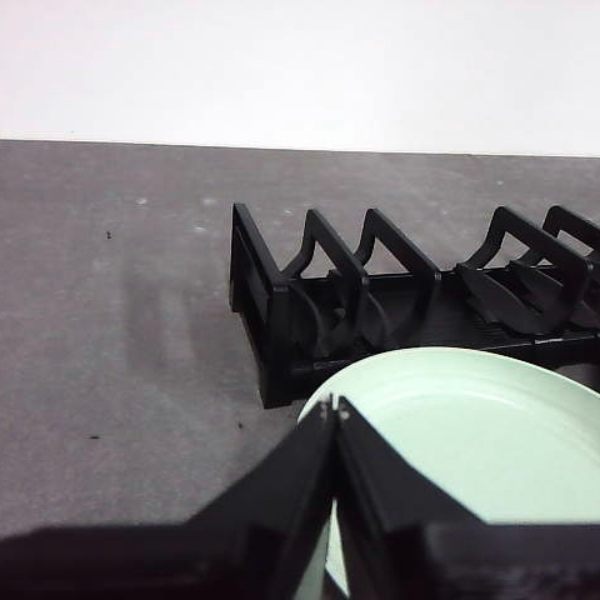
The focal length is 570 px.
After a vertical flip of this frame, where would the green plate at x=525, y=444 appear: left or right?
right
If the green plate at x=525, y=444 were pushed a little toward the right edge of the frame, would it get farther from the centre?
yes
